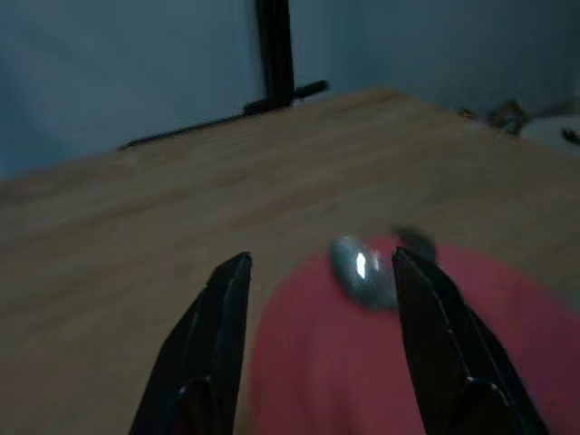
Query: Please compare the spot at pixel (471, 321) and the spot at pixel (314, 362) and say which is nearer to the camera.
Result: the spot at pixel (471, 321)
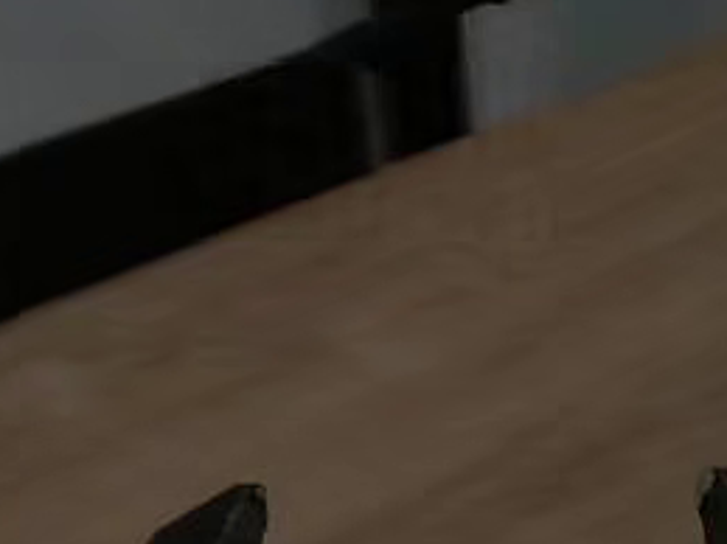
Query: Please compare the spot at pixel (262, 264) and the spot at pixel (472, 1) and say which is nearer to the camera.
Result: the spot at pixel (262, 264)
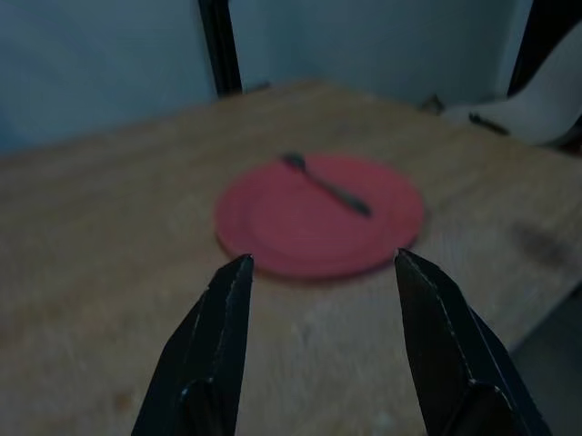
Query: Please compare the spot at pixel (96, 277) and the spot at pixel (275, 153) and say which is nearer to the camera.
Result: the spot at pixel (96, 277)
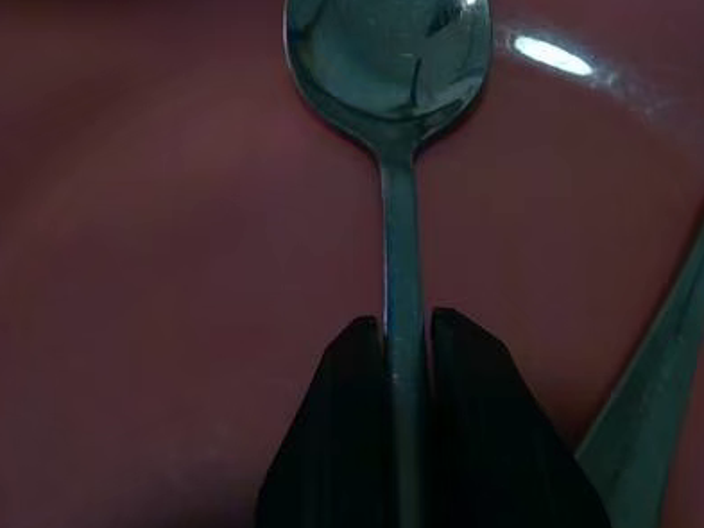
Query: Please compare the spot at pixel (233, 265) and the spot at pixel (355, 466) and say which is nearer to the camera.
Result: the spot at pixel (355, 466)
